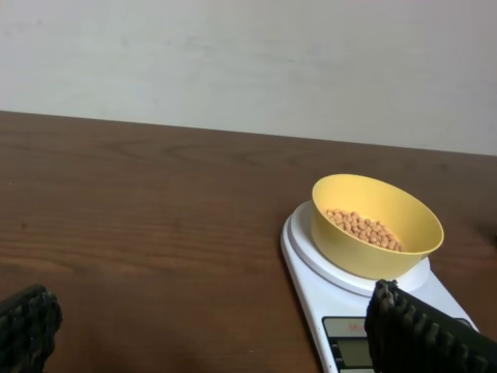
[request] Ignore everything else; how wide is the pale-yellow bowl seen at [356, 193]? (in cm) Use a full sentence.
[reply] Side to side, the width of the pale-yellow bowl seen at [356, 193] is about 11 cm.
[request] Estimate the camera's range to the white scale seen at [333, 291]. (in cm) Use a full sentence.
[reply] The white scale seen at [333, 291] lies at roughly 30 cm from the camera.
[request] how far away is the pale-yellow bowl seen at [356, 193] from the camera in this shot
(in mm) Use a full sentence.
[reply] Seen from the camera, the pale-yellow bowl seen at [356, 193] lies at a depth of 365 mm.
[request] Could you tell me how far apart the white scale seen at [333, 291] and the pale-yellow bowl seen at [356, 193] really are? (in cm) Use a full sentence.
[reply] The actual distance between the white scale seen at [333, 291] and the pale-yellow bowl seen at [356, 193] is close to 12 cm.
